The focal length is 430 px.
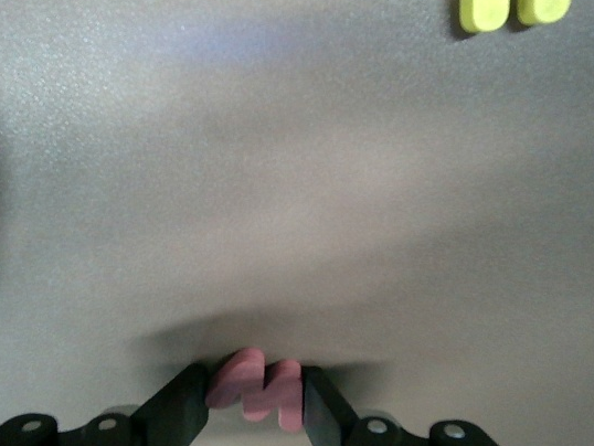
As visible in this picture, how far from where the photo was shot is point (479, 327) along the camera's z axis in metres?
0.143

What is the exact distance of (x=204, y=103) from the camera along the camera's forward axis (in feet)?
0.383

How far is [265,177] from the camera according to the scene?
0.406 feet

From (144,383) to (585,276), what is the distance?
151 millimetres

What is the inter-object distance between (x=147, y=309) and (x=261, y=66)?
83 millimetres

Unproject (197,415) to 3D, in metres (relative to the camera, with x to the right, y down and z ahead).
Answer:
(-0.034, 0.065, 0.140)

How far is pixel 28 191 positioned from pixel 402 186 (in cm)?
11.0

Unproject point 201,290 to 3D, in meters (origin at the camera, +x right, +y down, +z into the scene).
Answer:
(-0.031, 0.022, 0.135)

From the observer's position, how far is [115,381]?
0.146 m

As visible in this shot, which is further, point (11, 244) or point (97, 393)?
point (97, 393)

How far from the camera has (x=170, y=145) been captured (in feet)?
0.394

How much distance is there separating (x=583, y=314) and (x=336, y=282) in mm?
83

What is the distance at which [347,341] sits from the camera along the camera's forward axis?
143 mm

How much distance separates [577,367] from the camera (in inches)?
5.87

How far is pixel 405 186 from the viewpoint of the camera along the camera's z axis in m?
0.126

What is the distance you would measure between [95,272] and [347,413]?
3.44 inches

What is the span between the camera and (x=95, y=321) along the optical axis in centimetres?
13.8

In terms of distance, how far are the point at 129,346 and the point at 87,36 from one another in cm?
9.6

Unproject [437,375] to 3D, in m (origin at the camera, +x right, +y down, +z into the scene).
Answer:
(0.049, 0.053, 0.149)

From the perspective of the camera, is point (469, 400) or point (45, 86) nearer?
point (45, 86)

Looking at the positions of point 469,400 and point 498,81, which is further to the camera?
point 469,400
